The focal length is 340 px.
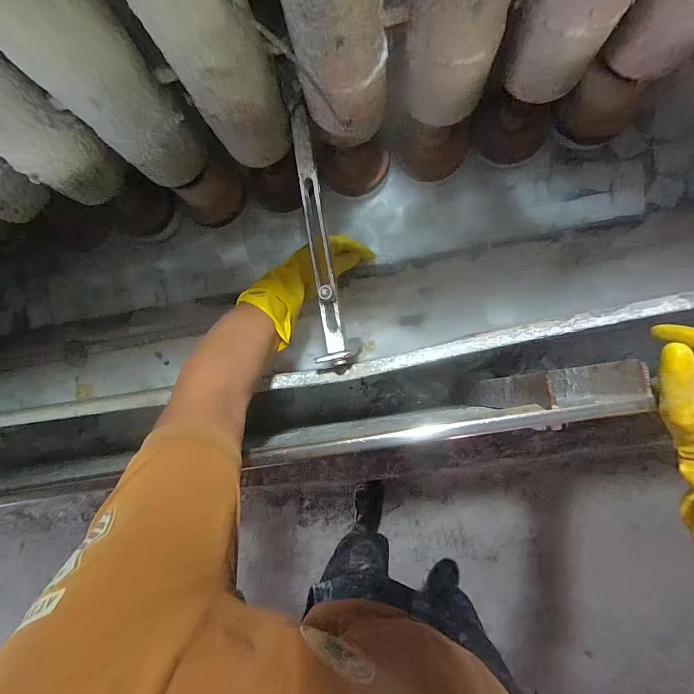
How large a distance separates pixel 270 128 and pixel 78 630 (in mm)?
509

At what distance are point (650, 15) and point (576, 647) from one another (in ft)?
5.195

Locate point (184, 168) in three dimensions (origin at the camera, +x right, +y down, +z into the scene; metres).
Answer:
(-0.230, -0.252, 0.473)

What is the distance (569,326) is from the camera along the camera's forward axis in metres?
0.438

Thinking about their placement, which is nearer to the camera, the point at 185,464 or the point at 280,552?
the point at 185,464

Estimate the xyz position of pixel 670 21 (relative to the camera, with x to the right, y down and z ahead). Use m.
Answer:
(0.359, -0.361, 0.372)

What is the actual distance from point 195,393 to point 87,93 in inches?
12.68

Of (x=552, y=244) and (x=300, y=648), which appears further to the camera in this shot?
(x=552, y=244)

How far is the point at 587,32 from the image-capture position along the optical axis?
0.357 m

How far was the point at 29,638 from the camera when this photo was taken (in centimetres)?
17.6

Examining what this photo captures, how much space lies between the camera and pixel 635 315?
429 mm

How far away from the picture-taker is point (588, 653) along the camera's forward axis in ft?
3.533

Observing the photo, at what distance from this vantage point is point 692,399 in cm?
30.3

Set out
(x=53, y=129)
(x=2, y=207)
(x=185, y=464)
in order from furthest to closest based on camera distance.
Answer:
(x=2, y=207) → (x=53, y=129) → (x=185, y=464)

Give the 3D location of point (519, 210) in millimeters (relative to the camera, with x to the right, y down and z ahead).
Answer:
(293, -232, 569)

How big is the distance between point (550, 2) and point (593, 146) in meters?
0.284

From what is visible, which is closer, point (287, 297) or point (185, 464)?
point (185, 464)

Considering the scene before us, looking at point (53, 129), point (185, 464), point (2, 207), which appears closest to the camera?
point (185, 464)

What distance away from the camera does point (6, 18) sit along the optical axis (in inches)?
10.44

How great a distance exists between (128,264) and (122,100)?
0.329 m

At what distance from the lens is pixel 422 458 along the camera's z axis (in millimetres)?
1162

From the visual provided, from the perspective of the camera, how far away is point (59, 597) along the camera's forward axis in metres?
0.187

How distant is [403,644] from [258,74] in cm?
62.1
